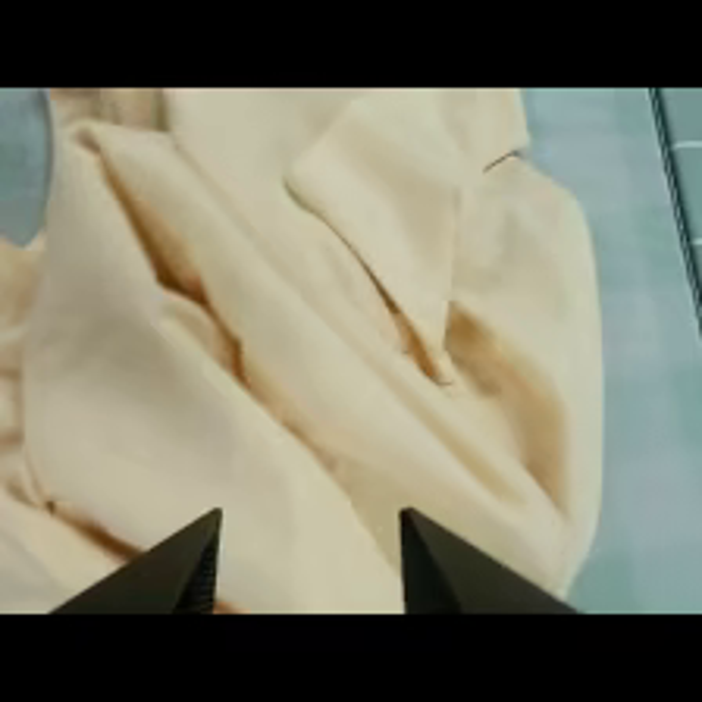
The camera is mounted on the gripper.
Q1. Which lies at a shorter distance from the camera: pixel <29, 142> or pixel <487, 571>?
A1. pixel <487, 571>

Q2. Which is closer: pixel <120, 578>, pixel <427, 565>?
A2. pixel <120, 578>

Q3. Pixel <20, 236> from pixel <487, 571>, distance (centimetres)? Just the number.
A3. 25.1

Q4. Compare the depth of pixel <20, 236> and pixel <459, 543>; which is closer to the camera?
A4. pixel <459, 543>

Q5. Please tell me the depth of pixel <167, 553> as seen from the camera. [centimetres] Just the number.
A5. 15.9

